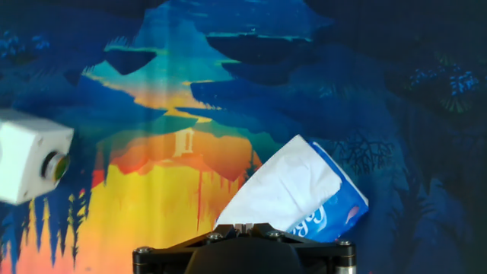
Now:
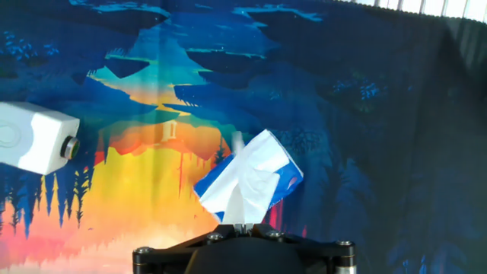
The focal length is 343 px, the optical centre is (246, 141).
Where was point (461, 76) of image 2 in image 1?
out of view
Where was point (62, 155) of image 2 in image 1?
[43, 175]
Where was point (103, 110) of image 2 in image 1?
[101, 117]
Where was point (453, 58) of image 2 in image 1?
out of view
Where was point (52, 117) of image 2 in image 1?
[24, 127]
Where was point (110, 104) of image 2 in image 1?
[110, 109]
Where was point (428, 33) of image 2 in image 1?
out of view
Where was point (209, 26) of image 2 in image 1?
[235, 1]
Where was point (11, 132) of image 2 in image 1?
out of view
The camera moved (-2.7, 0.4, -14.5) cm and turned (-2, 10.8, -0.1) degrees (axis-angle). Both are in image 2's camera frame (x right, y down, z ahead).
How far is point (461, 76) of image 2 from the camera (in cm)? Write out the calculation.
In image 1: out of view, so can't triangulate
Depth by eye ≈ 59.0 cm
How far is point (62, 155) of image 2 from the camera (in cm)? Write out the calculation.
In image 1: (43, 175)
Lens distortion: small
Without the rotation = (43, 175) rotated by (2, -10.8, 0.1) degrees = (-56, 167)
Parallax in x = -56 - 62 = -118 px
Pixels from centre = -56 - 246 = -302 px
Depth = (focal length × move right - pixels from centre × move ahead) / parallax = (343 × (-2.7) - (-302) × (-14.5)) / (-118) = (-926.1 - 4379) / (-118) = -5305.1 / (-118) = 45.0 cm
